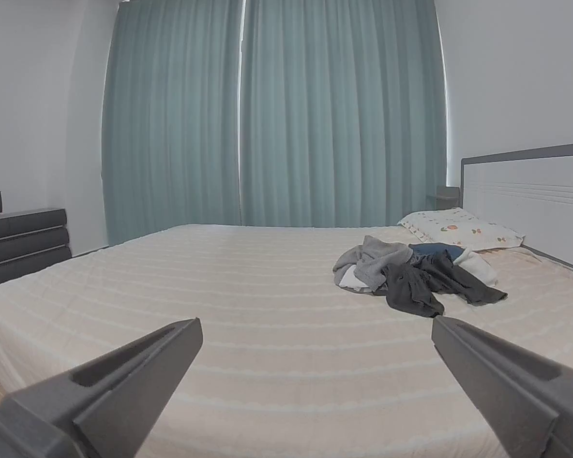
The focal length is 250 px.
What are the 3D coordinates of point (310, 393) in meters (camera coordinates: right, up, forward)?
(0.033, -0.266, 0.368)

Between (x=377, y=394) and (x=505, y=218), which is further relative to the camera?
(x=505, y=218)

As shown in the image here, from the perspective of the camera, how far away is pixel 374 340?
0.488 m

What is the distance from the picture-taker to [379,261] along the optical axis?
2.293ft

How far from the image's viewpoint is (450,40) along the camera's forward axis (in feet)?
4.270

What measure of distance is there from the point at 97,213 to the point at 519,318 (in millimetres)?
3221

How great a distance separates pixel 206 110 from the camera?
1.996 m

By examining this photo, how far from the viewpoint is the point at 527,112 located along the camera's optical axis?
724mm

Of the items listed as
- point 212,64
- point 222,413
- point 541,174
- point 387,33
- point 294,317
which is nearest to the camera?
point 222,413

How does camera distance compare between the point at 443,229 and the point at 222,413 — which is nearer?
the point at 222,413

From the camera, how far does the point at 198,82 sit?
1962mm

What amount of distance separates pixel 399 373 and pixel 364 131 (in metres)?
1.768

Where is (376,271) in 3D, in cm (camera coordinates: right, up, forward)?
(25.2, -12.4, 68.2)

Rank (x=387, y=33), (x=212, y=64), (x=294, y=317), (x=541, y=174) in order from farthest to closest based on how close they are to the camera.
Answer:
(x=212, y=64), (x=387, y=33), (x=541, y=174), (x=294, y=317)

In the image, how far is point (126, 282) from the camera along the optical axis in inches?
31.08

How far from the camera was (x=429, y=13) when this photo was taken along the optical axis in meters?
1.432

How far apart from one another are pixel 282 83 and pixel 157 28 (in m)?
1.556

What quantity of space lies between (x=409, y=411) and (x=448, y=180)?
1.875m

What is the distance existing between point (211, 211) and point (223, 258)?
1205mm

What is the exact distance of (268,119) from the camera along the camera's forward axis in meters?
1.909

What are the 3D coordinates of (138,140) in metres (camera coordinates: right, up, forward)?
(-1.471, 0.820, 2.196)

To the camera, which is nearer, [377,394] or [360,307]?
[377,394]

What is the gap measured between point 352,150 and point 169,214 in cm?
172.4
